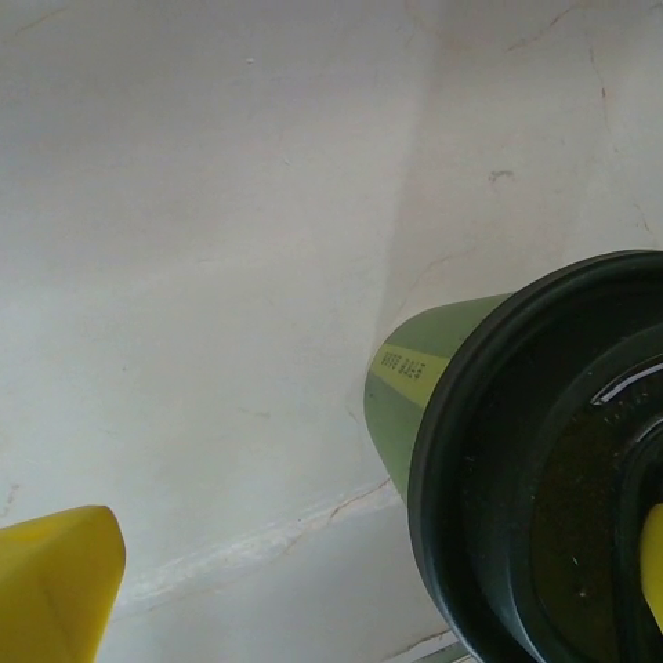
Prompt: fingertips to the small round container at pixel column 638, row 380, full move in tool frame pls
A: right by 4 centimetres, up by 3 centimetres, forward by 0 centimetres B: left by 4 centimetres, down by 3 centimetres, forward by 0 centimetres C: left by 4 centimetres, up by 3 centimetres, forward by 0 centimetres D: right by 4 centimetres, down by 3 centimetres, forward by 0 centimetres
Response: A

